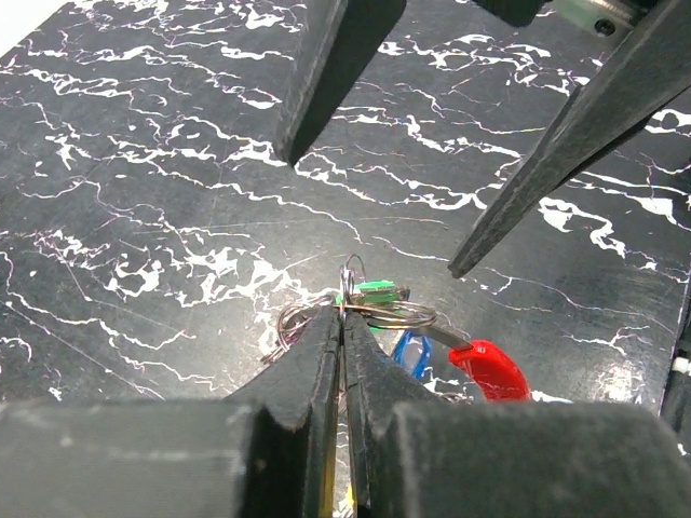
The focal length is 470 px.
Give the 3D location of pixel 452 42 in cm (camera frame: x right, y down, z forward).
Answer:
(9.4, -18.9, 40.7)

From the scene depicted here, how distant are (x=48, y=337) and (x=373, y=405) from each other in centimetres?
32.5

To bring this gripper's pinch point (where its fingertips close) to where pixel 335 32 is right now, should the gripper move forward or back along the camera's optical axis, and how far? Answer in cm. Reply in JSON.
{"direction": "back", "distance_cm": 3.9}

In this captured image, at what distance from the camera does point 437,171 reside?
1.100 ft

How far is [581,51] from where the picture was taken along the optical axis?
1.229 feet

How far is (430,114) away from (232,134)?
16.4 centimetres

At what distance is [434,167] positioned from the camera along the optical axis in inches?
13.29

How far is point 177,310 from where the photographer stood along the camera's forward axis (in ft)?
1.03

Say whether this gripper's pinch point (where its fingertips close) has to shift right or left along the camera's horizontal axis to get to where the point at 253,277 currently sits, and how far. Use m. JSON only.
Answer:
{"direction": "left", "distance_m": 0.061}

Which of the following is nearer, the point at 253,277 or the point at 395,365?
the point at 395,365

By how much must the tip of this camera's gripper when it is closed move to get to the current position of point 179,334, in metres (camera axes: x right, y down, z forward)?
(-0.106, 0.030, 0.154)

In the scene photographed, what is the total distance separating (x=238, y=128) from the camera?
39.8 centimetres

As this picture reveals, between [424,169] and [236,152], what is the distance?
0.505 feet

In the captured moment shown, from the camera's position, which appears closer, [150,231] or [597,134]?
[597,134]

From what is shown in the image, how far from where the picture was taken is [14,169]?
0.42m

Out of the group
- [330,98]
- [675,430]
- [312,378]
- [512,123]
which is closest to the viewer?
[312,378]

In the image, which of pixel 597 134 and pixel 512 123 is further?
pixel 512 123

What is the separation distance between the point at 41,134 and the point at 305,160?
0.27m

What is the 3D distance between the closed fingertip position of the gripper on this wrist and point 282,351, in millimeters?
141

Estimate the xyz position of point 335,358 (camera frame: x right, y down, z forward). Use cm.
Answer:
(-0.2, 2.2, 10.5)

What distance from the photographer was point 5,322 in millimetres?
333

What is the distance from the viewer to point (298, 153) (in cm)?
13.2

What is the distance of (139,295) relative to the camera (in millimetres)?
325

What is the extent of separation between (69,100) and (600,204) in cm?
48.7

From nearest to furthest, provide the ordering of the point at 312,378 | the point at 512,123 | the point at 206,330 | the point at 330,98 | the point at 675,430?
the point at 312,378, the point at 330,98, the point at 675,430, the point at 206,330, the point at 512,123

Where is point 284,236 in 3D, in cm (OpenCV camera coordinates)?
(-4.3, -1.5, 32.9)

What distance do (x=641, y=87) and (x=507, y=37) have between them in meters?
0.35
